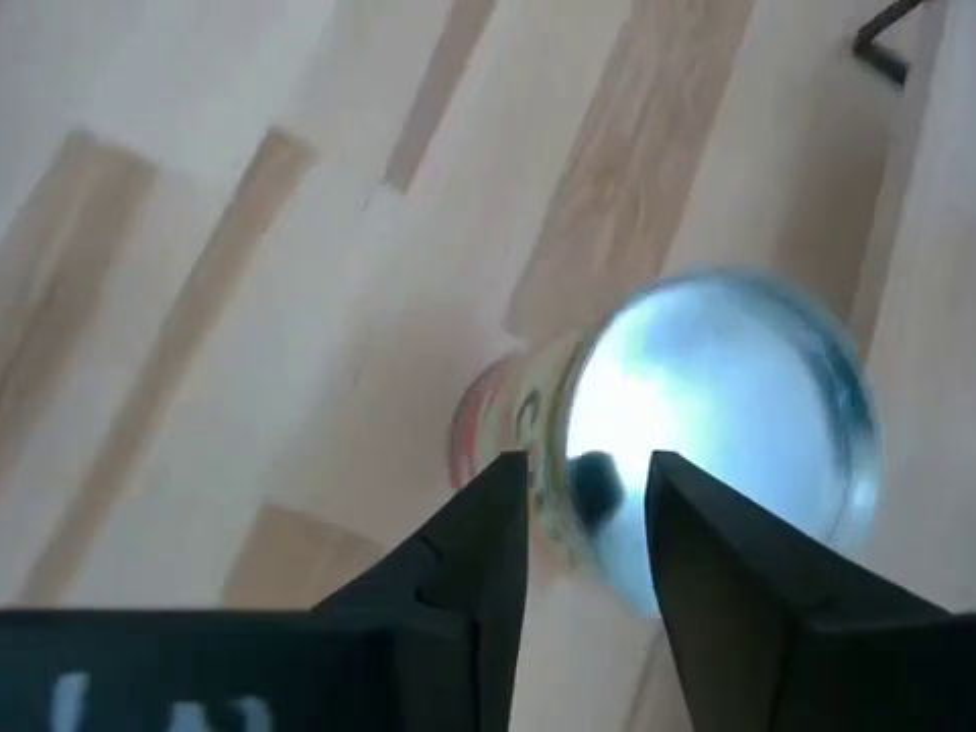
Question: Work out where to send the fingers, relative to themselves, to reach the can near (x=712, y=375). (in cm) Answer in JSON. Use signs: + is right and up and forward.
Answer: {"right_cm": 2.5, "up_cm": 1.1, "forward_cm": 2.1}

